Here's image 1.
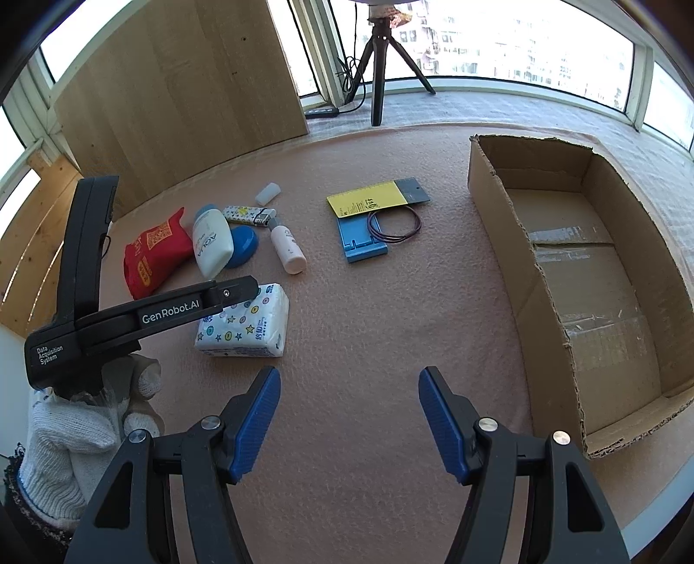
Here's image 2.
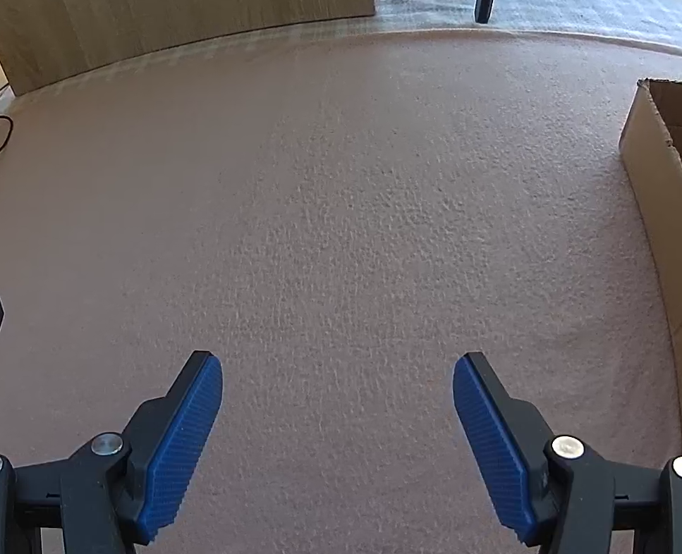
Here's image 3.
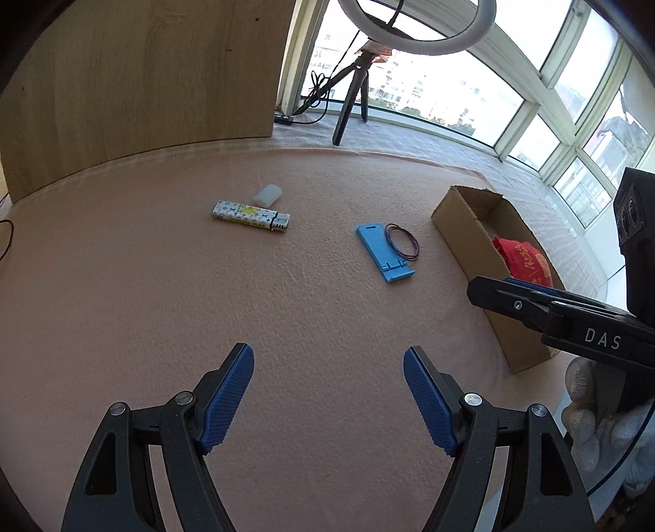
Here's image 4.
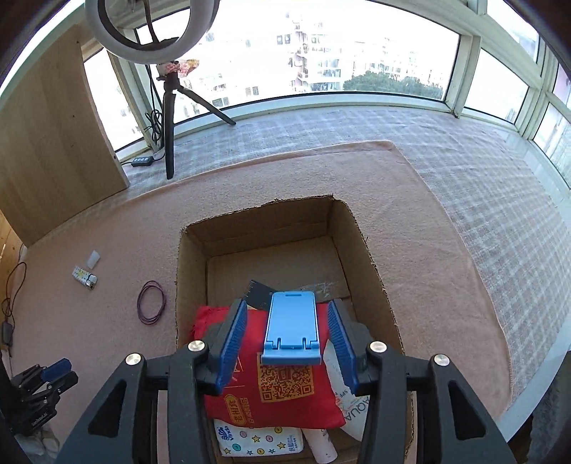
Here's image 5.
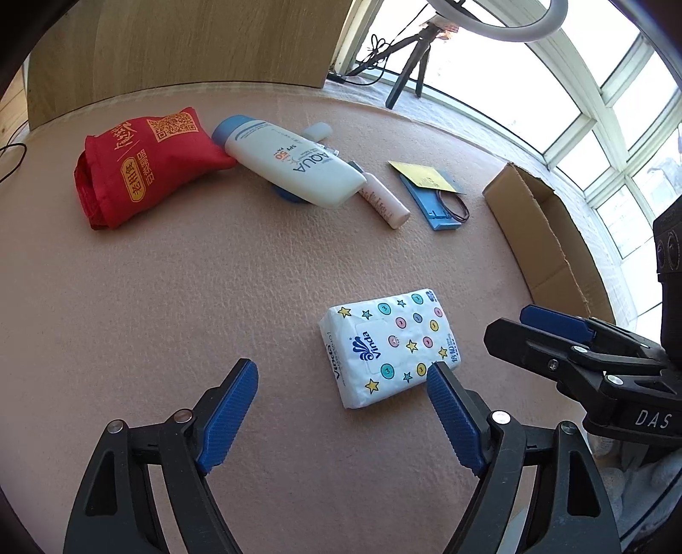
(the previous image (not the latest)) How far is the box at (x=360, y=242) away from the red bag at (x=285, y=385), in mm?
132 millimetres

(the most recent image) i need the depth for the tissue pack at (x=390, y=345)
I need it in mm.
143 millimetres

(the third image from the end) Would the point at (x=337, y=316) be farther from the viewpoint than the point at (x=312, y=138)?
nope

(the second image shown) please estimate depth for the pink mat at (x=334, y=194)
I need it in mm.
281 millimetres

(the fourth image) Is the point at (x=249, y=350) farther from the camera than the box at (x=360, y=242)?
nope

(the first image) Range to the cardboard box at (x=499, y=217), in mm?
168 millimetres

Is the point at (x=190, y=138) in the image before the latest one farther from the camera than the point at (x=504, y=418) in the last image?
yep

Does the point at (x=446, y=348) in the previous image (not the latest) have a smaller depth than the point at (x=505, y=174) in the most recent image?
yep

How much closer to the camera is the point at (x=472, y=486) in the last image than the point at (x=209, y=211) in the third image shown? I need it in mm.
120 millimetres

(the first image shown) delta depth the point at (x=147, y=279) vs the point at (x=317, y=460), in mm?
98 millimetres

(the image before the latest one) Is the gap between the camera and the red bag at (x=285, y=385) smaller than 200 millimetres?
yep

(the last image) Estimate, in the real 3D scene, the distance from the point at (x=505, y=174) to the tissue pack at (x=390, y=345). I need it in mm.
313 millimetres

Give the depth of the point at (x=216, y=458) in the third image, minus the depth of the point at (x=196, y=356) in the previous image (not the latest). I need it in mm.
71 millimetres

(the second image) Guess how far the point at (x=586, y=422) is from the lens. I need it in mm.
185 millimetres

